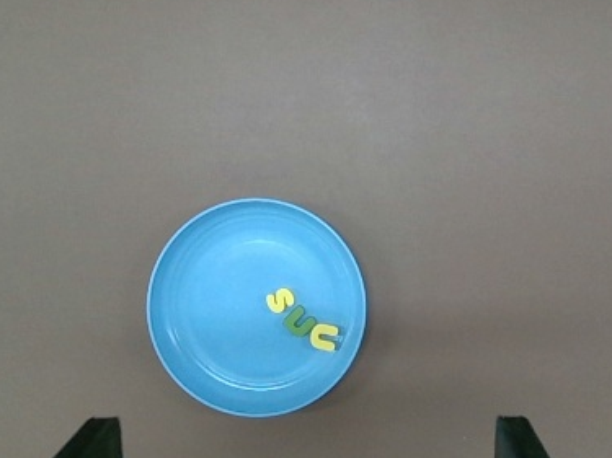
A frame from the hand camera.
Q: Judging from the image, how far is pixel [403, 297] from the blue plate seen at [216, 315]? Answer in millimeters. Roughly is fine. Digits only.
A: 175
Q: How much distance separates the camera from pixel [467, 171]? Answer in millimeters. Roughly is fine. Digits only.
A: 578
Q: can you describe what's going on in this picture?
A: a round blue plate sits on a plain greyish-brown surface, with a few small yellow and green letters on it. the dark tips of a gripper show at the bottom corners, and the rest of the surface looks empty.
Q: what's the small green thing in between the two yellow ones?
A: it's a green letter that looks like a u.
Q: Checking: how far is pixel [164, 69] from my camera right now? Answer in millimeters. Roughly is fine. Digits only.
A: 593
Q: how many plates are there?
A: just one
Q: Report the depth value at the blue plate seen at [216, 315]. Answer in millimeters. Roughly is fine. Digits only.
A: 600
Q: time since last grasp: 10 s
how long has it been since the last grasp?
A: 10 seconds
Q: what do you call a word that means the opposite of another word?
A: an antonym
